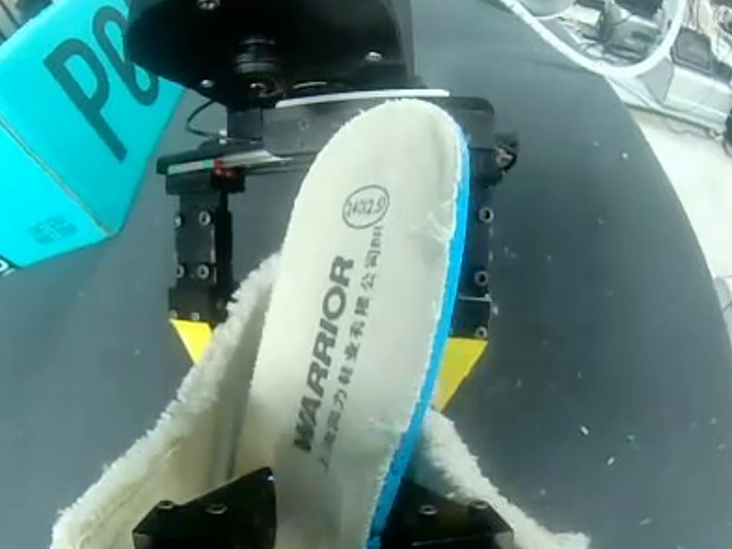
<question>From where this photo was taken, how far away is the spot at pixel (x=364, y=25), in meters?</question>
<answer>approx. 0.083 m</answer>
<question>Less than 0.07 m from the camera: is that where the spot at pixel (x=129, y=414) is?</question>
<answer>no</answer>
